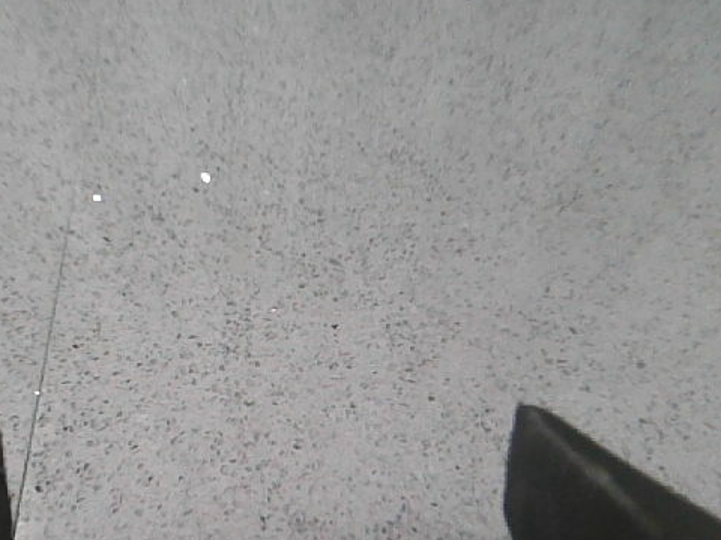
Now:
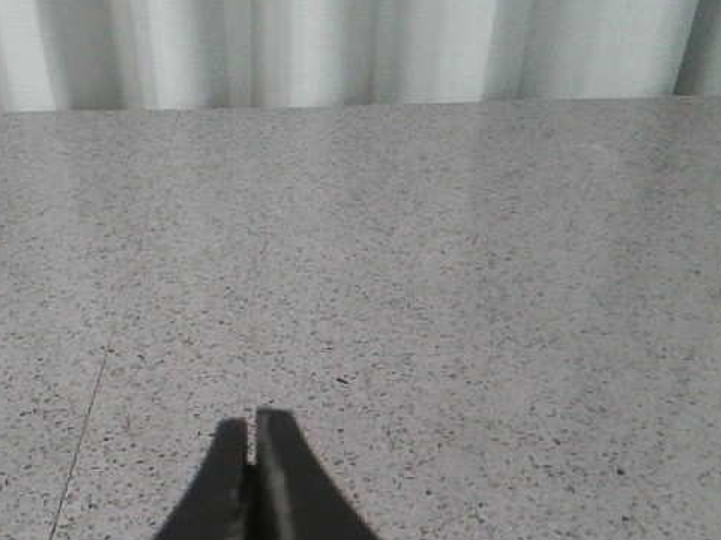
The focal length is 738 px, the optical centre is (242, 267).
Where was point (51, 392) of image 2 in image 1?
[9, 288]
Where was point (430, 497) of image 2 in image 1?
[433, 403]
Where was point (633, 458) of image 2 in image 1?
[654, 346]
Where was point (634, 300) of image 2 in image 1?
[668, 141]
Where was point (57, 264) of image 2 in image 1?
[0, 115]
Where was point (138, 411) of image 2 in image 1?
[109, 310]
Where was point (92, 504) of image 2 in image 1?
[67, 426]
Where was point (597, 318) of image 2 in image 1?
[624, 167]
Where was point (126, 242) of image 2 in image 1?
[79, 81]
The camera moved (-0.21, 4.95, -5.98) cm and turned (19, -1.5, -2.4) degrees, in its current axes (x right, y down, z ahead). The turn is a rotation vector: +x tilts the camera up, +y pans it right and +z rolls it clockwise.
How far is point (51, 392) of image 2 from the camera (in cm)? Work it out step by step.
In image 1: (9, 288)
Lens distortion: small
With the camera's turn undone = (9, 288) rotated by (-19, 1.5, 2.4) degrees = (10, 533)
Shift in y = 533 - 392 = 141 px
Pixels from centre = 533 - 267 = 266 px
Depth = (focal length * move down - pixels from centre * move ahead) / shift = (738 * 4.95 - 266 * (-5.98)) / 141 = (3653.1 - (-1590.68)) / 141 = 5243.78 / 141 = 37.2 cm
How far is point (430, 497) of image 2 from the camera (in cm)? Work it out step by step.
In image 1: (433, 403)
Lens distortion: small
With the camera's turn undone = (433, 403) rotated by (-19, 1.5, 2.4) degrees = (468, 696)
Shift in y = 696 - 497 = 199 px
Pixels from centre = 696 - 267 = 429 px
Depth = (focal length * move down - pixels from centre * move ahead) / shift = (738 * 4.95 - 429 * (-5.98)) / 199 = (3653.1 - (-2565.42)) / 199 = 6218.52 / 199 = 31.2 cm
